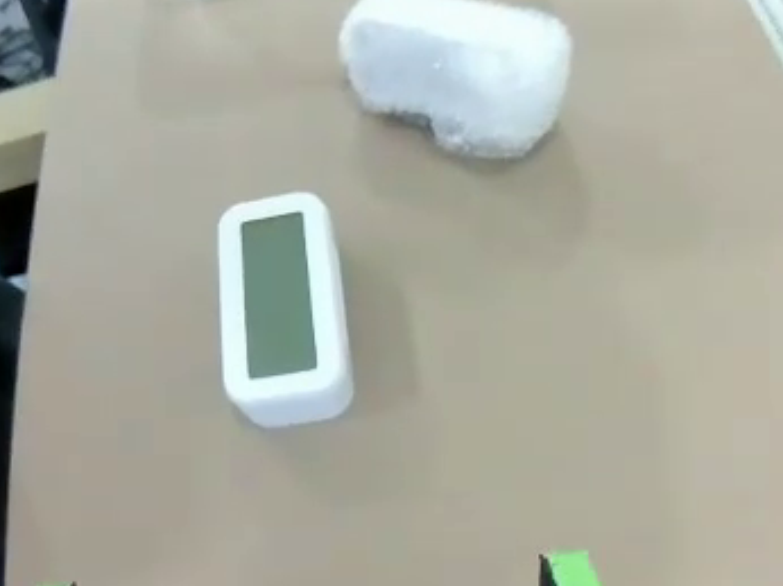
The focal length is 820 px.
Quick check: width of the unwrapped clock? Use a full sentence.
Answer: To fit around the unwrapped clock, the fingers should spread 7.1 cm.
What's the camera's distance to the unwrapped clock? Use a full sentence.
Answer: The range from the camera to the unwrapped clock is 47.8 cm.
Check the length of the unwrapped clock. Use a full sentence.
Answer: The real-world length of the unwrapped clock comes to approximately 14.1 cm.
